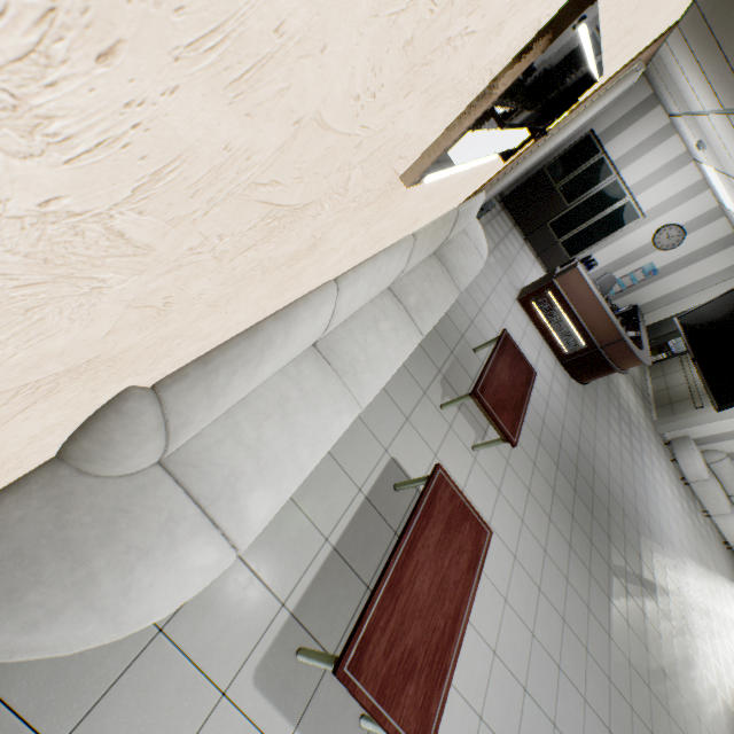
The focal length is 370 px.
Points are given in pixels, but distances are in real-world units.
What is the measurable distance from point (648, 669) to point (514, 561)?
3.12m

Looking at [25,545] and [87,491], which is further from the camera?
[87,491]

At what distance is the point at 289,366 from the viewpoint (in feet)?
7.63

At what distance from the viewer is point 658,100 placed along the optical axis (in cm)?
718

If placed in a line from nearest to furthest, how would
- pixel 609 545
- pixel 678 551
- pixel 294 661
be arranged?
pixel 294 661 → pixel 609 545 → pixel 678 551

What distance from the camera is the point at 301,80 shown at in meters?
0.56

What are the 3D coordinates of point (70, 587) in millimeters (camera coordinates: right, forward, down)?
(-1060, 1312, 790)

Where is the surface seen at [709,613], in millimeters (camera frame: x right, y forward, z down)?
(6927, 7426, 4978)

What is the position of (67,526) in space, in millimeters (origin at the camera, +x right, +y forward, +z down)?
(-1117, 1367, 596)

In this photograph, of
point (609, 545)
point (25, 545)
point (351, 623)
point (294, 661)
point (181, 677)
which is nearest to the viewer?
point (25, 545)

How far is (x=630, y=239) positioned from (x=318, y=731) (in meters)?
10.5

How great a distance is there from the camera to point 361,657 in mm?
1999

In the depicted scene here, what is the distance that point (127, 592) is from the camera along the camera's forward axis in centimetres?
141

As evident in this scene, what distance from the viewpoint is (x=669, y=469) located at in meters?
9.73

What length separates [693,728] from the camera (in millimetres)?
5156

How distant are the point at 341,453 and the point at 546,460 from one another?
12.4ft

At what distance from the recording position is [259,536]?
242 centimetres

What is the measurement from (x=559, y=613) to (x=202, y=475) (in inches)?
177

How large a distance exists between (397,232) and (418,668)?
3.08 metres

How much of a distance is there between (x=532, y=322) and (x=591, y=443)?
2.51 meters

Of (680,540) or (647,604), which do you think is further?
(680,540)

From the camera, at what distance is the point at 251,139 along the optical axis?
0.61 meters

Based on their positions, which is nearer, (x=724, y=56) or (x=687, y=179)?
(x=724, y=56)
